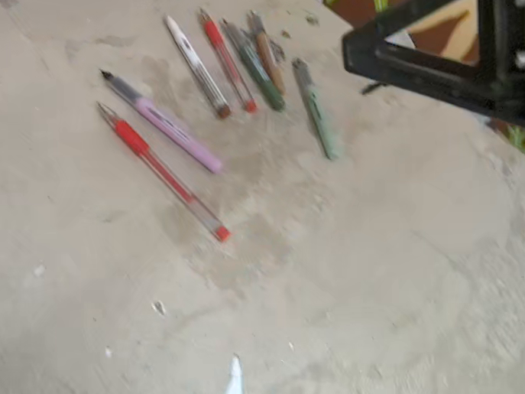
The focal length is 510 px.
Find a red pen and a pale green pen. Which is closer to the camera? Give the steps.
Red pen: at (117, 122), depth ≈ 37.8 cm
Pale green pen: at (300, 68), depth ≈ 51.4 cm
Compare the depths: 37.8 < 51.4
Closer: red pen
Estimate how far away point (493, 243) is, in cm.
44.7
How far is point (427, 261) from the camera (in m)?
0.405
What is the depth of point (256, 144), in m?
0.425
